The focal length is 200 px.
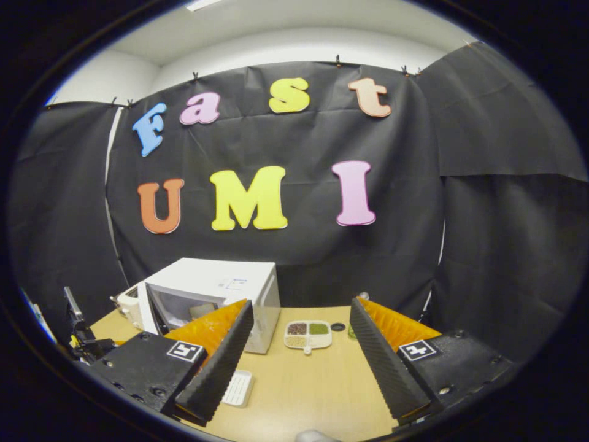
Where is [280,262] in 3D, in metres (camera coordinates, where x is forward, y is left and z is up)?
(0.864, 0.062, -0.210)

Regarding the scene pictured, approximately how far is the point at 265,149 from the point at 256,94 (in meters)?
0.344

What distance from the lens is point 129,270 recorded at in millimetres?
940

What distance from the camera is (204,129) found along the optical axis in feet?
2.650

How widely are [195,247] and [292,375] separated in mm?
771

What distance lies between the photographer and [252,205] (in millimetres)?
858

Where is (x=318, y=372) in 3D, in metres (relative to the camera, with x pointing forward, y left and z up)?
(0.383, -0.066, -0.470)

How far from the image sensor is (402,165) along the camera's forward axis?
75.3cm

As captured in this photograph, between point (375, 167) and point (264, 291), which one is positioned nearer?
point (264, 291)

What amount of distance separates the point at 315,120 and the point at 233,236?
0.713 meters

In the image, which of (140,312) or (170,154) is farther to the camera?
(170,154)

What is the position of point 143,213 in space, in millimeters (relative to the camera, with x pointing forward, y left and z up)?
(864, 843, 55)

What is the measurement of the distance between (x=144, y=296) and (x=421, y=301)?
4.115 feet

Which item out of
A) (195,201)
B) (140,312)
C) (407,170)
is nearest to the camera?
(140,312)

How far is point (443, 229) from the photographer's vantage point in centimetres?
75.8

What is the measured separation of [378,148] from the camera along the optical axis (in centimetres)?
74.7

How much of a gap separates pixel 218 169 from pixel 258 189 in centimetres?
22.9

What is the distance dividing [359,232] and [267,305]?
508 mm

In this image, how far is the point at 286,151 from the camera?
821 millimetres

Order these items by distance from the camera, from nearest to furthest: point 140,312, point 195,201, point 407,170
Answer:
point 140,312 → point 407,170 → point 195,201

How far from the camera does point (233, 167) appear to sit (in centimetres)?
84.6

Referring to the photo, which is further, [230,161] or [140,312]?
[230,161]

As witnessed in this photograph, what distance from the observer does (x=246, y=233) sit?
0.875m
